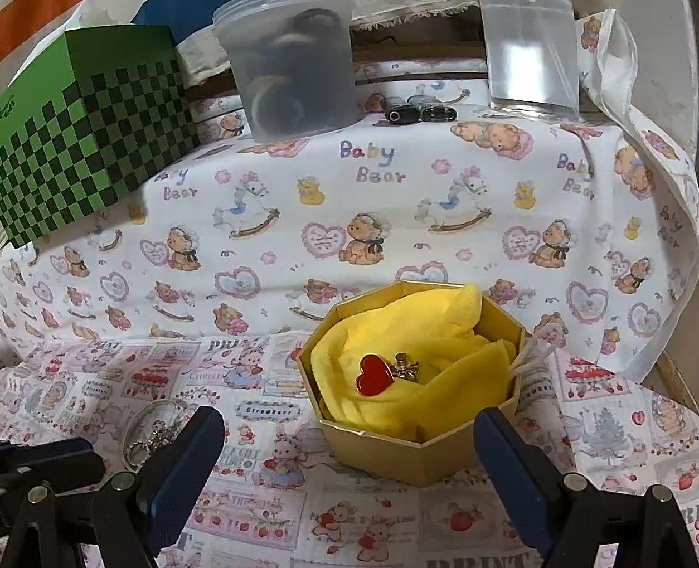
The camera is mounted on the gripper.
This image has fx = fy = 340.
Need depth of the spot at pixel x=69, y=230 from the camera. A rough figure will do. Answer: About 223 mm.
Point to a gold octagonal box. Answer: x=406, y=450
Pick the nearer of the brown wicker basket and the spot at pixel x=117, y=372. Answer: Not in frame.
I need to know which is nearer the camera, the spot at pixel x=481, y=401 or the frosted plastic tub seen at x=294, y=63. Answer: The spot at pixel x=481, y=401.
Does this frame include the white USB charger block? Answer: Nope.
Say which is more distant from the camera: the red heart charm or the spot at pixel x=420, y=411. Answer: The red heart charm.
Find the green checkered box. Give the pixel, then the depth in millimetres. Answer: x=88, y=135, 155 mm
